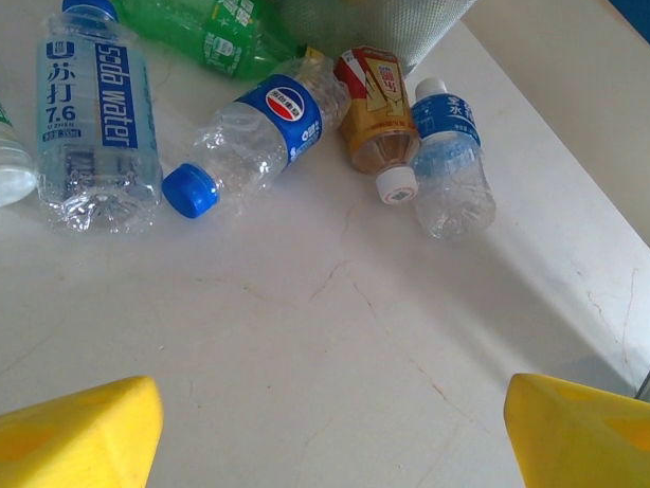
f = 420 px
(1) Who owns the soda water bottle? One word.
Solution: Unknown
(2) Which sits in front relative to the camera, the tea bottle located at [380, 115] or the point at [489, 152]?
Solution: The tea bottle located at [380, 115].
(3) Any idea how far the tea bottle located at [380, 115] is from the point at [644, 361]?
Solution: They're about 35.8 cm apart.
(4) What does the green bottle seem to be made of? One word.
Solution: Plastic
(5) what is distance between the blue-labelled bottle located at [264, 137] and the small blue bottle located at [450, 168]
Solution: I get 16.0 cm.
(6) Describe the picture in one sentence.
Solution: Several plastic drink bottles lie or stand on a white surface, with two yellow gripper fingers in the foreground.
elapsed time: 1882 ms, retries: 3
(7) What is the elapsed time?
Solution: 1882 ms
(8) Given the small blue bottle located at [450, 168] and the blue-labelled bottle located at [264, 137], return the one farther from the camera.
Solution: The small blue bottle, I'd say.
